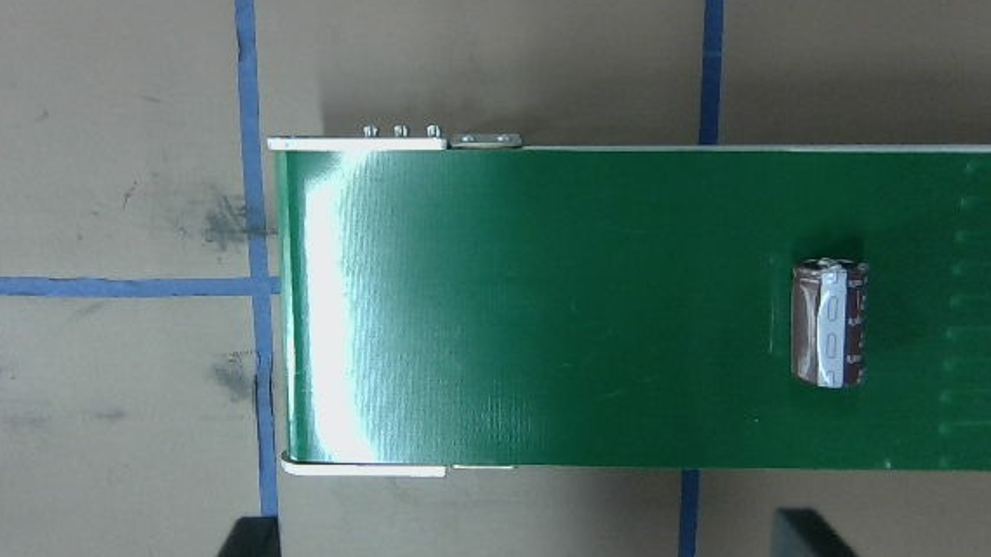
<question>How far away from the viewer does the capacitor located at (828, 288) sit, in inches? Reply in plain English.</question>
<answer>The depth is 13.6 inches.</answer>
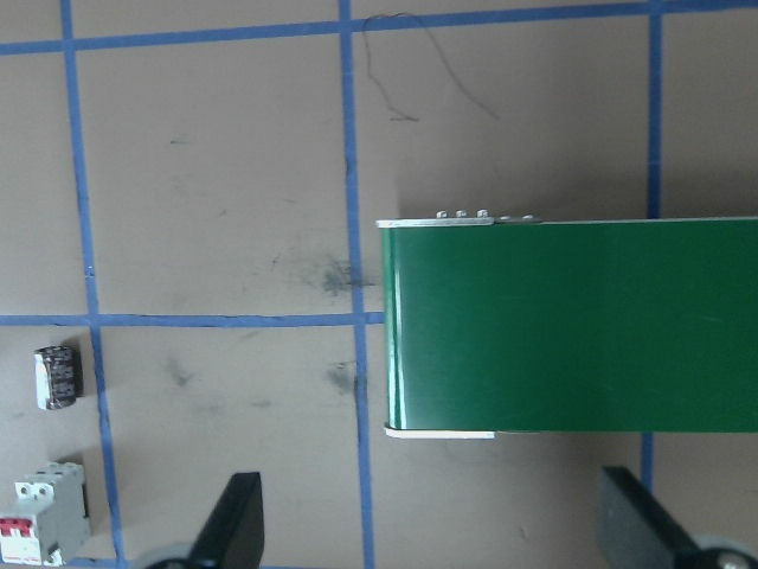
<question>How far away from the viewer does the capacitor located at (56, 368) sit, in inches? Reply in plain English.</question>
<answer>The depth is 18.9 inches.</answer>
